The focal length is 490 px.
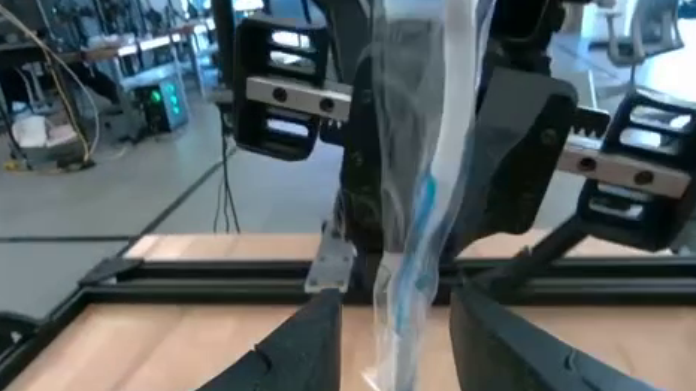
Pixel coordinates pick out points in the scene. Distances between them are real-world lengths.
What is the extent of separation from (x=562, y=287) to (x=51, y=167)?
4.451 meters

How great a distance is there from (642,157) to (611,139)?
0.013m

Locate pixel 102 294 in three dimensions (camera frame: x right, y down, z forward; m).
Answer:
(-0.299, 0.121, 0.580)

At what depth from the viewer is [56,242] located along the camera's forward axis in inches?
106.72

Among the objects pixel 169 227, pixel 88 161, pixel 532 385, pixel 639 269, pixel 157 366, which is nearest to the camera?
pixel 532 385

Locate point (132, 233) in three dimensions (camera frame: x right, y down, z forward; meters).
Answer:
(-1.239, 0.221, 2.757)

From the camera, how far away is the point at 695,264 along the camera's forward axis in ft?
1.688

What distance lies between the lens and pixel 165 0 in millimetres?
5176

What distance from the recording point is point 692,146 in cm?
17.8

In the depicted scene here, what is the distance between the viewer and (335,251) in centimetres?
60.7

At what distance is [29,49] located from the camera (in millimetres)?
3833

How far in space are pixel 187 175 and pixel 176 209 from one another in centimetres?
62.8

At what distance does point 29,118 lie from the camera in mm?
4153

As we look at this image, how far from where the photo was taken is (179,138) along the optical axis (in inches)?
177.84

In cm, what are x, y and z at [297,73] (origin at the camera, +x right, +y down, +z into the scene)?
(-2.1, -5.0, 20.4)

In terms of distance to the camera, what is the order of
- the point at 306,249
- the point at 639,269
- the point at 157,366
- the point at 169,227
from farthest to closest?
the point at 169,227
the point at 306,249
the point at 639,269
the point at 157,366

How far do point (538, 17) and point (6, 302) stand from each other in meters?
2.638

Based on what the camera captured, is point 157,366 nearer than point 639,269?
Yes

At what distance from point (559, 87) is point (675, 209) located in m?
0.070

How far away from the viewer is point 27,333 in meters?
0.507

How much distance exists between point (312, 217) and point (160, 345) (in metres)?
2.221

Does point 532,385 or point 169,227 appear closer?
point 532,385

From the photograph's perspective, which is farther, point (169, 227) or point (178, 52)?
point (178, 52)
